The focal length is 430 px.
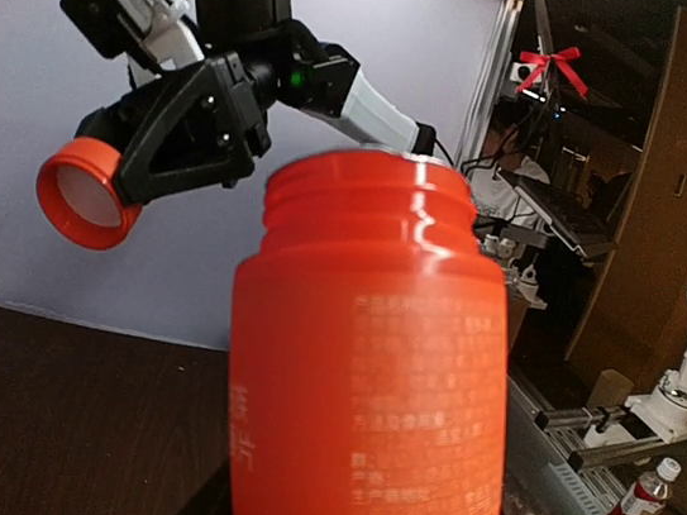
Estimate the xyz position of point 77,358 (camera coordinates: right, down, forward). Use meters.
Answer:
(-0.400, 0.151, 0.544)

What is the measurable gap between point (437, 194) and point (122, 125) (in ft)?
0.730

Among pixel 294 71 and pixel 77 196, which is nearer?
pixel 77 196

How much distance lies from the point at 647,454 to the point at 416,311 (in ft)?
2.851

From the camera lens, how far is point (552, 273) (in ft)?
11.041

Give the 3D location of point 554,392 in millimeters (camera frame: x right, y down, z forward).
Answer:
(1262, 815, 2255)

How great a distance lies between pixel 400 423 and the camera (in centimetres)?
5.4

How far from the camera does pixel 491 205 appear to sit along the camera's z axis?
0.738m

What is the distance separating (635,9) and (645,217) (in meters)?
1.793

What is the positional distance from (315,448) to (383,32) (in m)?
0.680

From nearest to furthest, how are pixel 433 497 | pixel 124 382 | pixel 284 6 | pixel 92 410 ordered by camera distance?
1. pixel 433 497
2. pixel 284 6
3. pixel 92 410
4. pixel 124 382

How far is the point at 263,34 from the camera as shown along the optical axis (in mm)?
273

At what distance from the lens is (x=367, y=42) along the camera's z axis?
61.5cm

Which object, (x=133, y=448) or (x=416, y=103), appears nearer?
(x=133, y=448)

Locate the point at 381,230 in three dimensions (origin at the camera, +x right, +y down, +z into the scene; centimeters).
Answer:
(0.6, -0.4, 6.2)

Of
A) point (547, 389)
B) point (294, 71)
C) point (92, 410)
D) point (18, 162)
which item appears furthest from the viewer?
point (547, 389)

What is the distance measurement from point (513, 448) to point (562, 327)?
10.075ft

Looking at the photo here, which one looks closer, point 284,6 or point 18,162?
point 284,6

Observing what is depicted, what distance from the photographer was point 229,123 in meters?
0.207

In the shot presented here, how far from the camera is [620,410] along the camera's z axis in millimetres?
730

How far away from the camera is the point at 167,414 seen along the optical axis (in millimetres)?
508

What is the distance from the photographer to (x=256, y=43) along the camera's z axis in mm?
276

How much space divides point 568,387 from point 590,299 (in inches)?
26.89
